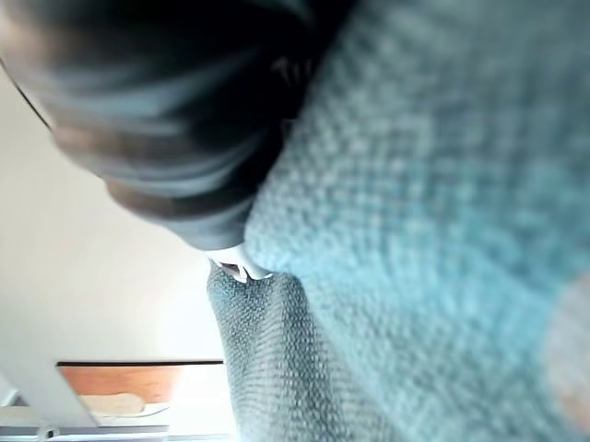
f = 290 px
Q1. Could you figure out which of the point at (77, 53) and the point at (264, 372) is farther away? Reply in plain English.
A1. Probably the point at (264, 372).

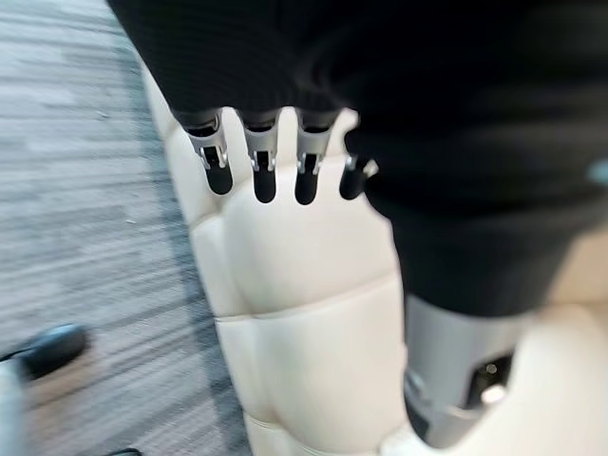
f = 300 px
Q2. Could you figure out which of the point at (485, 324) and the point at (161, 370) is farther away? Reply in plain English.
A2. Probably the point at (161, 370).

